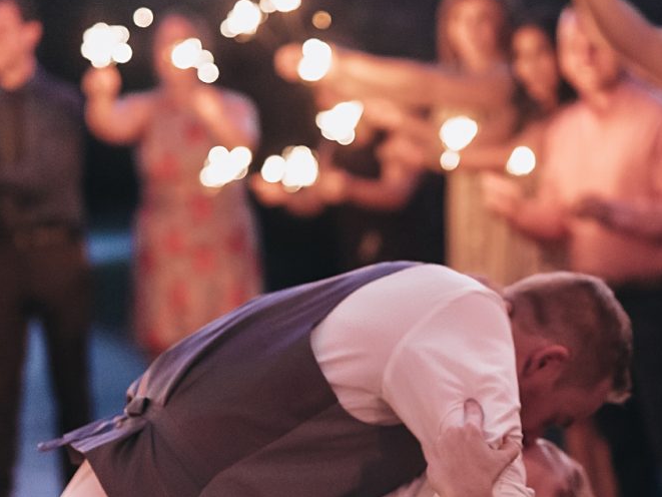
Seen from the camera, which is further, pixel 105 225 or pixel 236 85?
pixel 105 225

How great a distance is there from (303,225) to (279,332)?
6.72m

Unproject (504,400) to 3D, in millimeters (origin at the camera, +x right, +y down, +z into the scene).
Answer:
(225, 197, 2060)

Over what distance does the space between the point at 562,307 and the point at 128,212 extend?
28.5 ft

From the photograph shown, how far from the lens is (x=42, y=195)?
543 centimetres

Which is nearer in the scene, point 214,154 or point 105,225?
point 214,154

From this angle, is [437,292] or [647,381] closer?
[437,292]

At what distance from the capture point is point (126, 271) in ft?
38.8

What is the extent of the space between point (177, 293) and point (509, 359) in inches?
143

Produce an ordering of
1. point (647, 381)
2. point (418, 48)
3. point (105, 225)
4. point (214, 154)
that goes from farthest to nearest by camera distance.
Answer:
1. point (105, 225)
2. point (418, 48)
3. point (214, 154)
4. point (647, 381)

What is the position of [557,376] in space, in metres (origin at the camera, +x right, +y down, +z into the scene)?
(0.33, 0.19, 2.32)

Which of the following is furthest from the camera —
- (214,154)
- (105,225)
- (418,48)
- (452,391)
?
(105,225)

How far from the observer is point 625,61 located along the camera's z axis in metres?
4.18

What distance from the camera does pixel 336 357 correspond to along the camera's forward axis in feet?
7.18

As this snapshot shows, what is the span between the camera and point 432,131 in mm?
5092

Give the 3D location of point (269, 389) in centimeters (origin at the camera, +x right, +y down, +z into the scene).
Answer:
(-8, 19, 220)

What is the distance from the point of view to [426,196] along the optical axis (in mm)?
5284

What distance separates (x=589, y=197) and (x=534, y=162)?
1.87ft

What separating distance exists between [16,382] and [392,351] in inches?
138

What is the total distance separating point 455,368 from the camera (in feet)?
6.81

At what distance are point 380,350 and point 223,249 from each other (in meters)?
3.53

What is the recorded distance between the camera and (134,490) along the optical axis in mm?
2248

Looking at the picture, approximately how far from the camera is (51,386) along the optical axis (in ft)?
18.3
